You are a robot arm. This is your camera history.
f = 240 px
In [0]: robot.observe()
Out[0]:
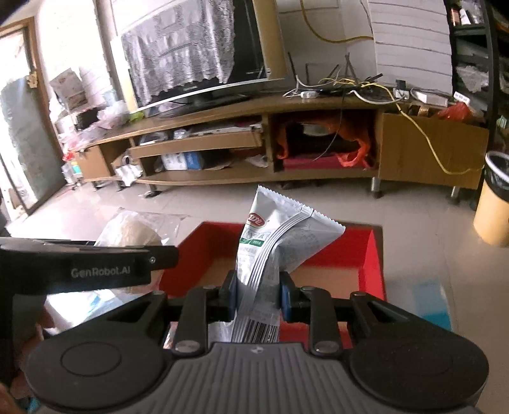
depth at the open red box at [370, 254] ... 29.8 cm
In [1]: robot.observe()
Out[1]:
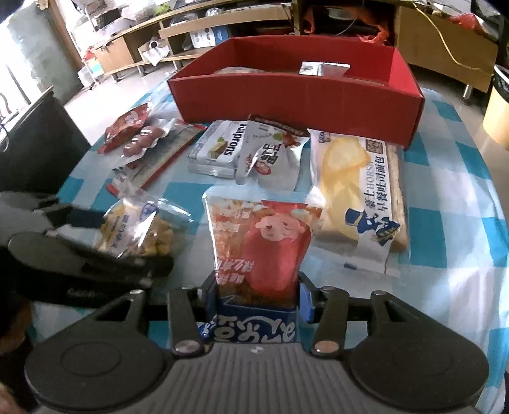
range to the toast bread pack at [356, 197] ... 17.2 cm
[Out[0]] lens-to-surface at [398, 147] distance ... 65.3 cm
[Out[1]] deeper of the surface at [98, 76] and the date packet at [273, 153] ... the surface at [98, 76]
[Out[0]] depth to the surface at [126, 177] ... 118.0 cm
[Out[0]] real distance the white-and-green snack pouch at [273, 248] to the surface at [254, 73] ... 95.9 cm
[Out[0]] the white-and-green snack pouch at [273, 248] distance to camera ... 13.0 cm
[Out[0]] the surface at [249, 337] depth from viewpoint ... 11.3 cm
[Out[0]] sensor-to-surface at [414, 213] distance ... 76.5 cm
